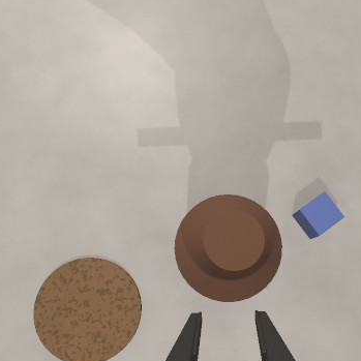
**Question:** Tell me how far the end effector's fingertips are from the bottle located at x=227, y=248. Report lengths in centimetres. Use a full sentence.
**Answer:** The gap from the gripper tips to the bottle located at x=227, y=248 is around 3.3 centimetres.

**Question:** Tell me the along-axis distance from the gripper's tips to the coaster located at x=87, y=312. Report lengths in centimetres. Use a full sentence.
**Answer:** Counting only the direction the gripper points, the coaster located at x=87, y=312 is ahead of the jaw tips by 13.1 centimetres.

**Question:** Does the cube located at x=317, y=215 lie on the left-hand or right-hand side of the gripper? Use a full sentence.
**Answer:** Relative to the end effector, the cube located at x=317, y=215 falls on the right.

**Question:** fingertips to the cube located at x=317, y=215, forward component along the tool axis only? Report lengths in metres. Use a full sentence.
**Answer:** In the gripper's forward direction, the gap from the tips to the cube located at x=317, y=215 measures 0.148 metres.

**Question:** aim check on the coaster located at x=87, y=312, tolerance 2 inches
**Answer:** no

